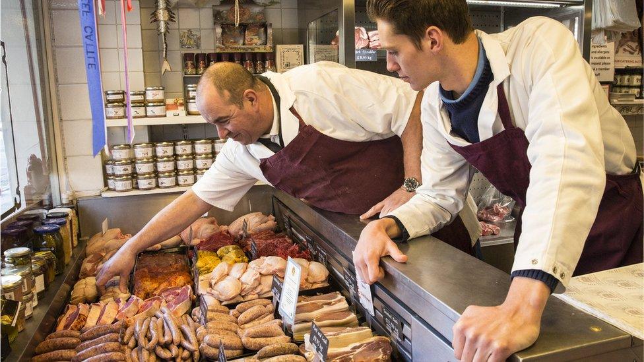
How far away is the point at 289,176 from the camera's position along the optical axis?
2498 mm

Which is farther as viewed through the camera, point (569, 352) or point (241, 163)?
point (241, 163)

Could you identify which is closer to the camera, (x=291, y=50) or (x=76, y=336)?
(x=76, y=336)

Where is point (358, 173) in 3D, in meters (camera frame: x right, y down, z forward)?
(0.18, -0.03, 2.46)

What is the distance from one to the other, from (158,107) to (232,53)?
0.71 meters

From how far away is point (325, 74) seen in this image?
2445mm

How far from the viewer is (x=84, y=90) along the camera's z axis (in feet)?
11.8

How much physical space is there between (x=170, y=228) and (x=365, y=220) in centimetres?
120

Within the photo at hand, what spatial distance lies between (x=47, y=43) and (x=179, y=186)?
1.31 metres

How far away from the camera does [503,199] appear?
4.28m

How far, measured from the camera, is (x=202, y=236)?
3.30 m

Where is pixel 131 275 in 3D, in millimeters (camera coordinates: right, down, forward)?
(-1069, 530, 2895)

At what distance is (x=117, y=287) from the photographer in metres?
2.67

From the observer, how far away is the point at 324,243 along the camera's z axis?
2359mm

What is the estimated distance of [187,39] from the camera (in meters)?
4.14

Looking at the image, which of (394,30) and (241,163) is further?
(241,163)

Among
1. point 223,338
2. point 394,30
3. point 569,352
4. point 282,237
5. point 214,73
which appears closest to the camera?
point 569,352

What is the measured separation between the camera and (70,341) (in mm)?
2002

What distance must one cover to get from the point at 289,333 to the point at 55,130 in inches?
102

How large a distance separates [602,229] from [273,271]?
136cm

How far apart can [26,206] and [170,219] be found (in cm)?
89

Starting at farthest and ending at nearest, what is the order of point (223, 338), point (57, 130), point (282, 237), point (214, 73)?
point (57, 130) > point (282, 237) > point (214, 73) > point (223, 338)

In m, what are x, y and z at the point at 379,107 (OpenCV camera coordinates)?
(0.27, -0.34, 2.39)
